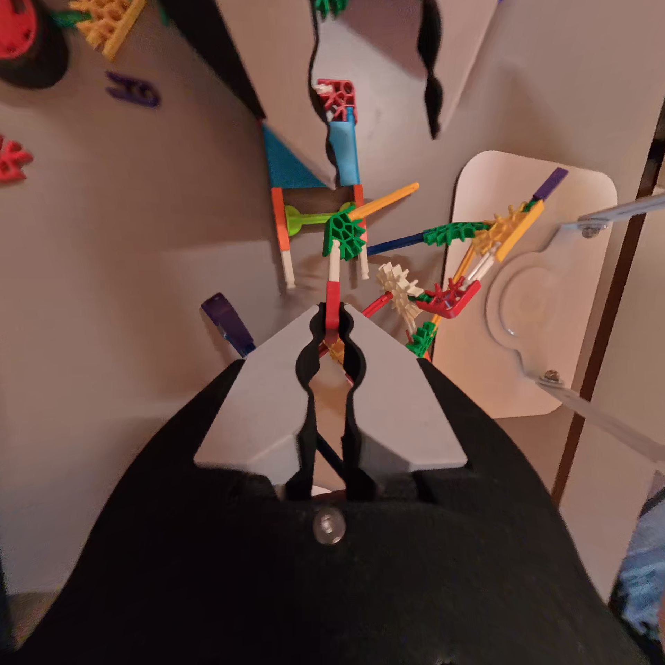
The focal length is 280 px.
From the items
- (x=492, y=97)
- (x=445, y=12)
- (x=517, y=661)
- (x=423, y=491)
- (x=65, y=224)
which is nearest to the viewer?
(x=517, y=661)

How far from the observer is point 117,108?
155 millimetres

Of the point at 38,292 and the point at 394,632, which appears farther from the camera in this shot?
the point at 38,292

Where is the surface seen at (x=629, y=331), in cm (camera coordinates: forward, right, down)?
(29.9, 31.8, -0.1)

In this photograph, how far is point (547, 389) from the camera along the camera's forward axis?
0.796 ft

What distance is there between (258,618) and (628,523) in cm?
58.2

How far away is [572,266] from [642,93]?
0.152m

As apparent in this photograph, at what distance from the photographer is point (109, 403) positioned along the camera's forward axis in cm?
18.6

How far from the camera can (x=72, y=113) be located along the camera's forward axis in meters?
0.151

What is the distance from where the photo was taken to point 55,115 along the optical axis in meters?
0.150

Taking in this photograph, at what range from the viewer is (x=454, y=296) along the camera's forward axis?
14.3 centimetres

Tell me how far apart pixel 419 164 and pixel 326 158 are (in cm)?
10.7

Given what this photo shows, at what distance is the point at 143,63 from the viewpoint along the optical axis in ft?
0.505

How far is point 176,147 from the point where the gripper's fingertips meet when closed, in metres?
0.134

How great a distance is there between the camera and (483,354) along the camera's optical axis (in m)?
0.253

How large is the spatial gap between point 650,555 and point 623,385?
3.284 m

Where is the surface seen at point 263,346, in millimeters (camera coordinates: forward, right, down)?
(100, -25, 5)

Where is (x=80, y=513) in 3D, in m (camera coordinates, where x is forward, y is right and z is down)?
(0.196, -0.178, 0.128)

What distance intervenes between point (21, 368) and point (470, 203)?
32.5cm

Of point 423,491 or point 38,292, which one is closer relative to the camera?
point 423,491

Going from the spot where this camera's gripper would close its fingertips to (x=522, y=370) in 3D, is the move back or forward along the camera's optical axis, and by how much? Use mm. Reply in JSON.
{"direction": "forward", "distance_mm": 116}

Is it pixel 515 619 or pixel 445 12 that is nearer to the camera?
pixel 515 619

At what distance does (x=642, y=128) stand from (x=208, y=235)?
0.378 meters

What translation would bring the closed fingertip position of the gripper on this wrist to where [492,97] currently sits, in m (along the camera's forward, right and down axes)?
(0.054, 0.118, -0.160)

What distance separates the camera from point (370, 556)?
0.150 feet

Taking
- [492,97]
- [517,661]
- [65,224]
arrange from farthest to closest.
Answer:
[492,97], [65,224], [517,661]

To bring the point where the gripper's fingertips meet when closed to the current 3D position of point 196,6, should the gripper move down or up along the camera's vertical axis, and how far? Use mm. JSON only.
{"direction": "up", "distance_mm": 74}
